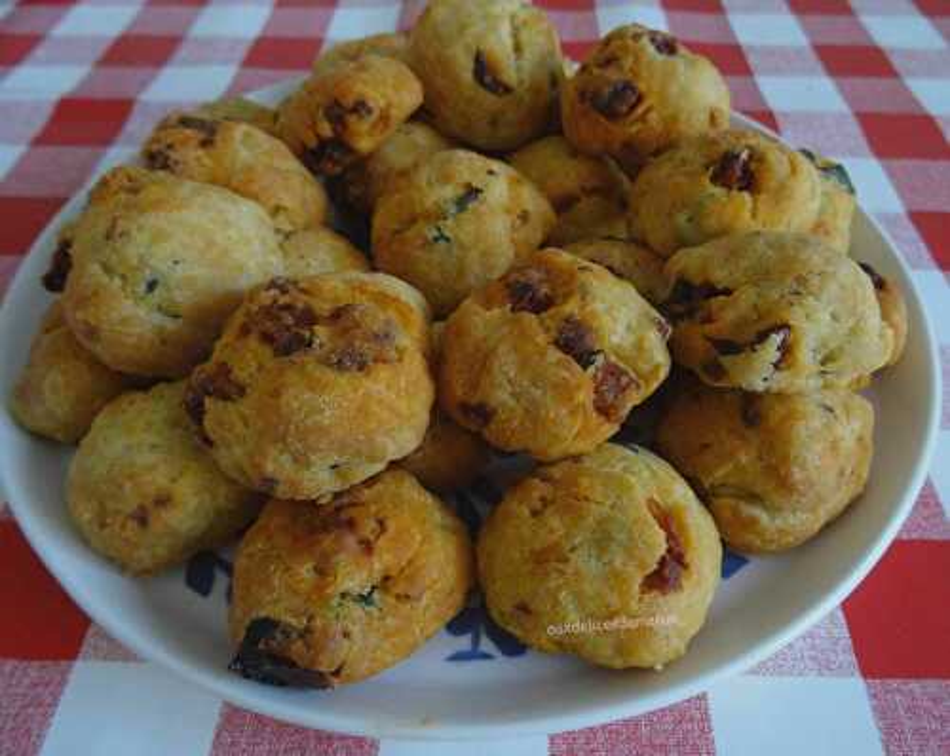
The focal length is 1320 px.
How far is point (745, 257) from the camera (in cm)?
29.5
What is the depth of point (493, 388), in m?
0.28
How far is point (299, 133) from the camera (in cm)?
34.8
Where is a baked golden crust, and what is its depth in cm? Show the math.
Position in the image: (316, 384)
Opposite edges: (211, 451), (422, 318)
Size in the image = √((422 - 211)² + (451 - 318)²) = 249 px
Actual size ≈ 5.3 cm
Depth = focal length · actual size / size in the image = 1320 · 5.3 / 249 = 28.1 cm
